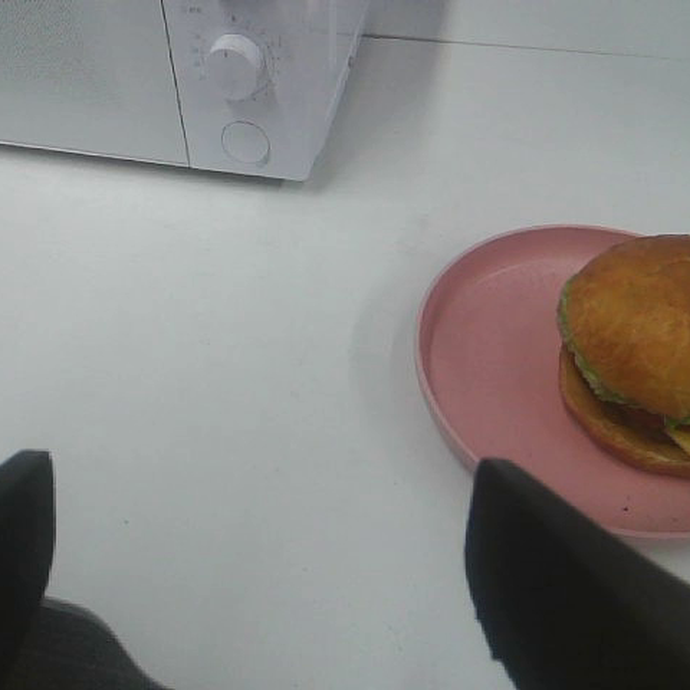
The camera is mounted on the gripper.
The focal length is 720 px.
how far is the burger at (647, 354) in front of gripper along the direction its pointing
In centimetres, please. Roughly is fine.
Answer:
About 19 cm, forward only.
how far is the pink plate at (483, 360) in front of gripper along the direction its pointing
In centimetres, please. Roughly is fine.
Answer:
About 28 cm, forward only.
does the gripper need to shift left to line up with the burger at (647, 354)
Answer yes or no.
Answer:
No.
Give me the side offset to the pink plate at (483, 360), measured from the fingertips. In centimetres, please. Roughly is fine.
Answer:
13 cm right to line up with the pink plate at (483, 360).
